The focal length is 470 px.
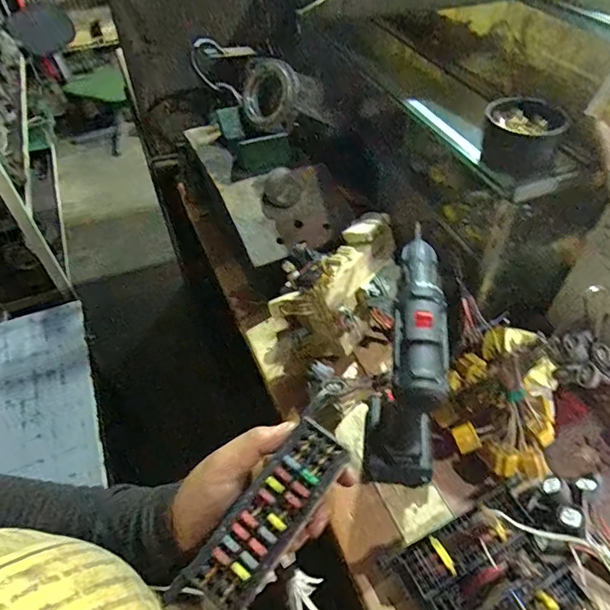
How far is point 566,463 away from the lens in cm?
53.1

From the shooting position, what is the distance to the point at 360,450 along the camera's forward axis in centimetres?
55.5

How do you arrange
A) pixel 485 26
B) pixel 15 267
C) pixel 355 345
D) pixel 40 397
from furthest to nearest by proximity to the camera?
pixel 15 267 > pixel 40 397 > pixel 485 26 > pixel 355 345

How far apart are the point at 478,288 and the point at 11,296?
1.787 meters

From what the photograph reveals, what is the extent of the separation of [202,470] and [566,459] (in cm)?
44.7

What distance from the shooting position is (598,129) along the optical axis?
0.437m

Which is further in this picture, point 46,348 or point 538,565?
point 46,348

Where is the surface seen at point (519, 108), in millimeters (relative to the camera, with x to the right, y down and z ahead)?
(230, -210, 488)

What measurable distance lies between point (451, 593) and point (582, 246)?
43.4 cm

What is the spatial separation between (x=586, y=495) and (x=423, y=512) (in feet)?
0.539

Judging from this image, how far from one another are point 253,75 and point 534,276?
0.534 metres

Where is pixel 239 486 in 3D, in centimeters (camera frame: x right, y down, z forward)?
(-4.0, 11.5, 29.9)

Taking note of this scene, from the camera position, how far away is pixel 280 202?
0.726 m

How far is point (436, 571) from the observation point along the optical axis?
0.428m

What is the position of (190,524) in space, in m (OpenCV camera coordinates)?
(-0.069, 0.134, 0.291)

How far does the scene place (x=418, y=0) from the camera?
668mm

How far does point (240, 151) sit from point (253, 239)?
16.6cm

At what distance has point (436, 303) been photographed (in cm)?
43.1

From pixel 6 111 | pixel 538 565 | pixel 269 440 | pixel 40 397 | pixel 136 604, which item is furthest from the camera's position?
pixel 6 111

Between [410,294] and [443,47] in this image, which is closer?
[410,294]

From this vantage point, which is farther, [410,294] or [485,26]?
[485,26]

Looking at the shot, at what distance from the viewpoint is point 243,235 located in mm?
702

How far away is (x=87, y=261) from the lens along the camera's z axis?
221.9cm
